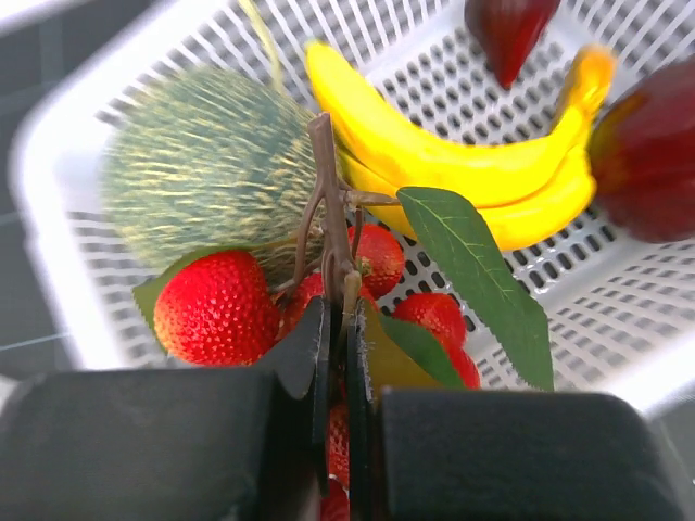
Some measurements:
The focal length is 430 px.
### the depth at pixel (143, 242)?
176 millimeters

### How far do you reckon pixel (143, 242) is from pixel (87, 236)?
68 millimeters

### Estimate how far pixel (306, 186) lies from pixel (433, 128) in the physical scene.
132 millimeters

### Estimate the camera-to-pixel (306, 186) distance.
180 millimeters

